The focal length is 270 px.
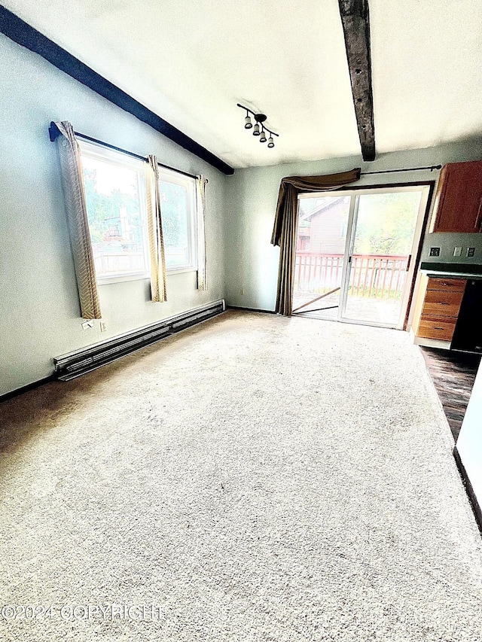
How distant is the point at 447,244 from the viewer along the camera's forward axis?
3.54 meters

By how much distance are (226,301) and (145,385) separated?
10.2 ft

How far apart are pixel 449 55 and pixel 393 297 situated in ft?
11.1

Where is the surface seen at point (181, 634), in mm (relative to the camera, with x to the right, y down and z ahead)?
(-187, 993, 868)

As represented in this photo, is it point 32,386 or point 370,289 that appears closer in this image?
point 32,386

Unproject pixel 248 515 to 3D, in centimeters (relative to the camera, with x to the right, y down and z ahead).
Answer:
(4, 90, 127)

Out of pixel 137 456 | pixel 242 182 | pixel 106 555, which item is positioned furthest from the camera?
pixel 242 182

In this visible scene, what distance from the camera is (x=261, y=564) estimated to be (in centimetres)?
107

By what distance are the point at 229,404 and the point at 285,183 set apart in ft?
11.6

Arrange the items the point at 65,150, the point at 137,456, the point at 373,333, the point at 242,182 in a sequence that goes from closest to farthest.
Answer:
1. the point at 137,456
2. the point at 65,150
3. the point at 373,333
4. the point at 242,182

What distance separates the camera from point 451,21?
5.59 ft

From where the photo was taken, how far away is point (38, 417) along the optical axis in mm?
1962

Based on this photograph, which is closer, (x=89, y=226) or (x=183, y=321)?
(x=89, y=226)

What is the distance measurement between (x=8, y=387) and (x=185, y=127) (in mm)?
3371

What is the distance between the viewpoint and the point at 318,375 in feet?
8.53

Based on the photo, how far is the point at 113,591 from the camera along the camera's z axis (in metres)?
0.97

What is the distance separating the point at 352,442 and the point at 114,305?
261cm

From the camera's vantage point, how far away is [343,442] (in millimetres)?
1736

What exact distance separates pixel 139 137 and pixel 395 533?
3.91 meters

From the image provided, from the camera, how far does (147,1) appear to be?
69.7 inches

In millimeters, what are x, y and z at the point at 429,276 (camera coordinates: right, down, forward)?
(2139, -504, 3107)

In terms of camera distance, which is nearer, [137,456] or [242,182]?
[137,456]

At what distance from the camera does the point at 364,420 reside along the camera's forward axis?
1.96 meters
